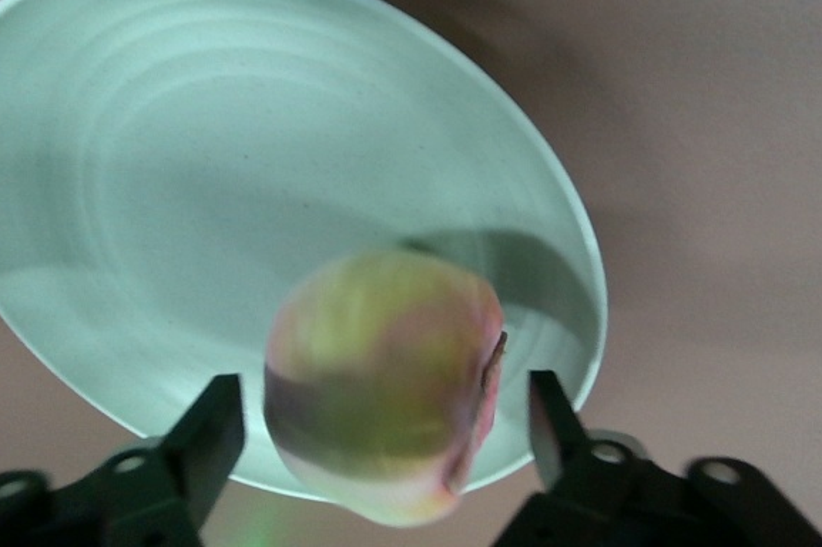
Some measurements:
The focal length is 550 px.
In reality, the peach-like fruit at column 385, row 383 is 7 centimetres wide.
Between the peach-like fruit at column 385, row 383 and the pale green plate at column 178, row 147, the nearer to the camera turns out to be the peach-like fruit.
